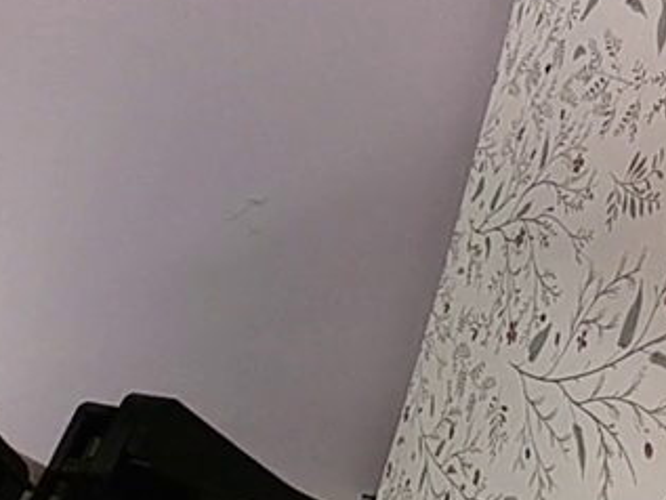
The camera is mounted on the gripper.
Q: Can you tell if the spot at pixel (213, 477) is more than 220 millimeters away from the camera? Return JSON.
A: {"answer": false}
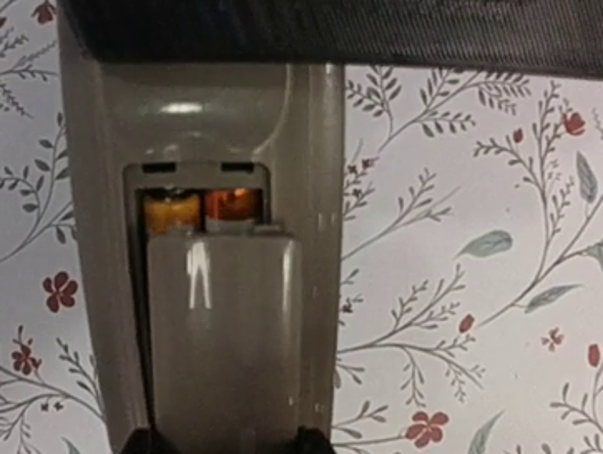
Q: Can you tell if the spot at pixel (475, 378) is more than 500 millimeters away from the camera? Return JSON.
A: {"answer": false}
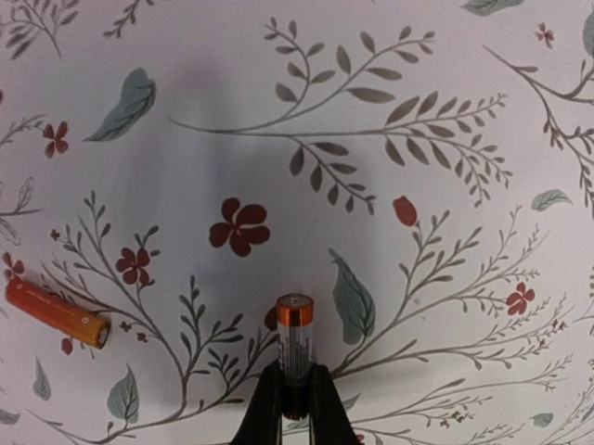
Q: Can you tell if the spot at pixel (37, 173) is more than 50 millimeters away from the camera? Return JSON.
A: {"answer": true}
